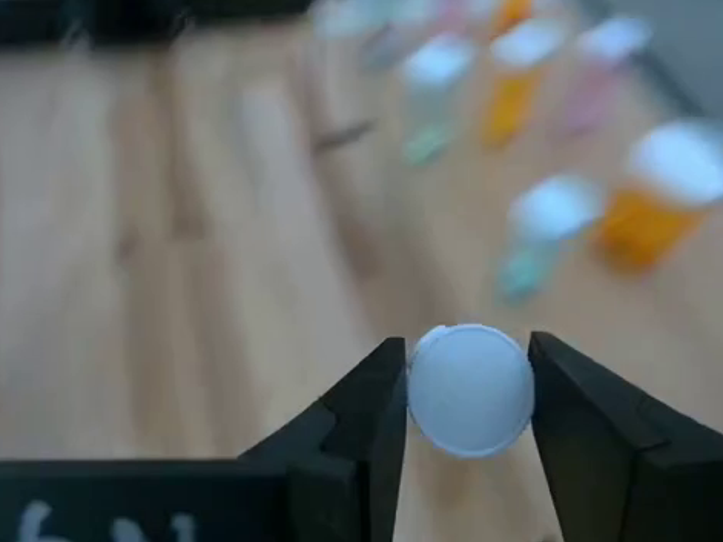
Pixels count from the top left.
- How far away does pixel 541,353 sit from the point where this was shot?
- About 3.6 inches.
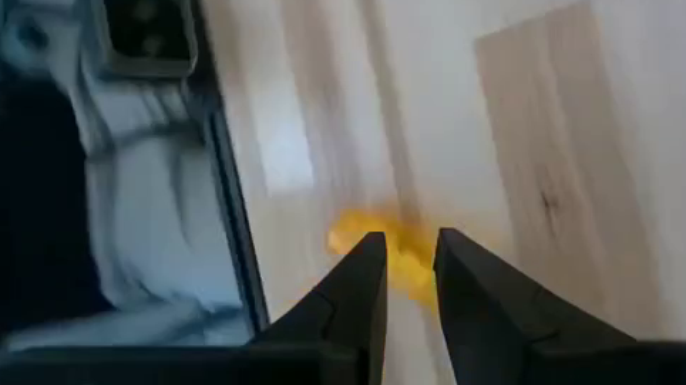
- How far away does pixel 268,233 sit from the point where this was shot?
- About 9.2 inches.
